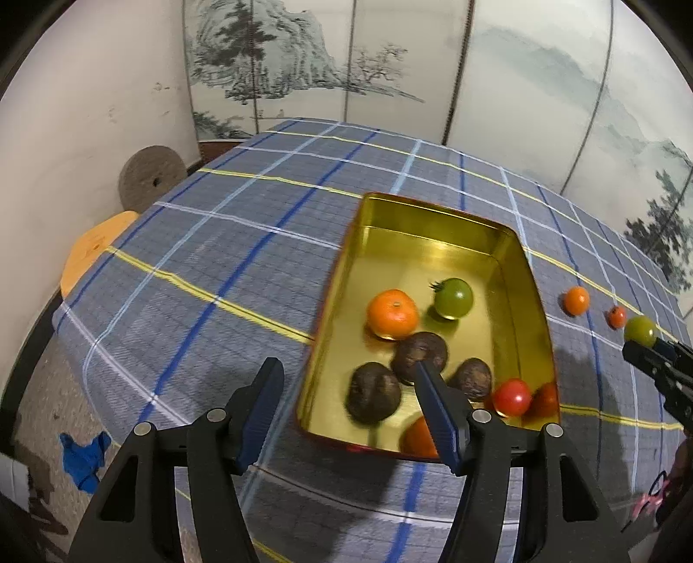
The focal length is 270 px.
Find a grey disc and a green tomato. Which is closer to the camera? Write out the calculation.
Grey disc: pixel (150, 176), depth: about 106.1 cm
Green tomato: pixel (454, 298), depth: about 20.8 cm
Depths: 20.8 < 106.1
Answer: green tomato
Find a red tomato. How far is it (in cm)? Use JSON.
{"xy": [512, 396], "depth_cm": 15.8}
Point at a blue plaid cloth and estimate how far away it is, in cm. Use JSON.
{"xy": [243, 243], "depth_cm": 27.5}
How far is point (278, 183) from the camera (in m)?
0.36
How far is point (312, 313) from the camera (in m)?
0.23
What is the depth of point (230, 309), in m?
0.22
